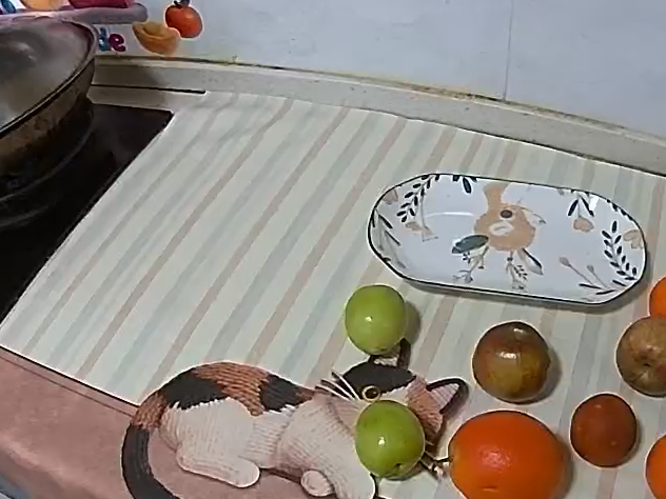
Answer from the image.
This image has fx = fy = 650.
Taking its longest dimension, the plate measures about twenty-eight centimetres.
Straight-line distance, the plate at [522, 240] to the green fruit at [387, 430]: twenty-seven centimetres.
A grasp on the green fruit at [387, 430] requires a jaw opening of about five centimetres.
The green fruit at [387, 430] lies at roughly forty-nine centimetres from the camera.
Of the printed cat and the plate, the one in front from the camera's view is the printed cat.
